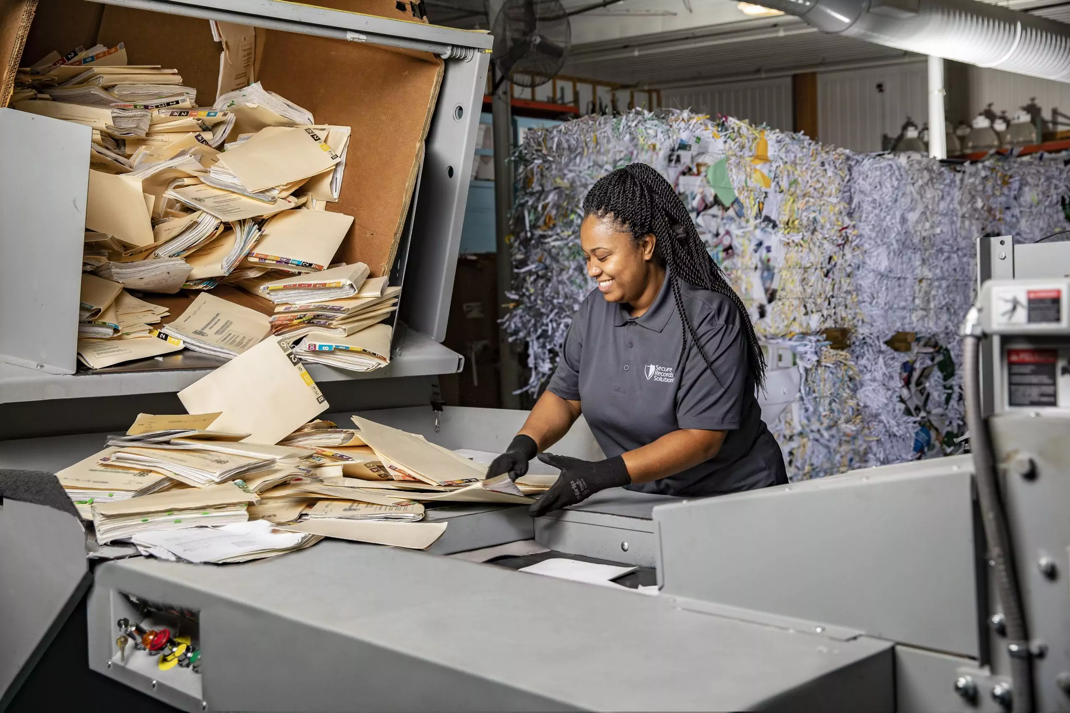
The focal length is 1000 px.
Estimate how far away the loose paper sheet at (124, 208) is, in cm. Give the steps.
Edge pixels: (89, 170), (152, 244)
Real size ≈ 25.8 cm
Apparent size = √((152 − 89)² + (244 − 170)²) = 97 px
Depth = focal length × real size / apparent size = 1000 × 25.8 / 97 = 266.0 cm
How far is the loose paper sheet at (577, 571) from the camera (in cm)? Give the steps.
Edge pixels: (519, 570), (635, 567)
Real size ≈ 21.4 cm
Apparent size = √((635 − 519)² + (570 − 567)²) = 116 px
Depth = focal length × real size / apparent size = 1000 × 21.4 / 116 = 184.5 cm
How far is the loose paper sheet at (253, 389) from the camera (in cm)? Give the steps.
Edge pixels: (209, 430), (304, 367)
Real size ≈ 28.5 cm
Apparent size = √((304 − 209)² + (430 − 367)²) = 114 px
Depth = focal length × real size / apparent size = 1000 × 28.5 / 114 = 250.0 cm
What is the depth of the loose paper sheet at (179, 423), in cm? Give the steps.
Edge pixels: (131, 425), (218, 417)
Real size ≈ 19.8 cm
Apparent size = √((218 − 131)² + (425 − 417)²) = 87 px
Depth = focal length × real size / apparent size = 1000 × 19.8 / 87 = 227.6 cm
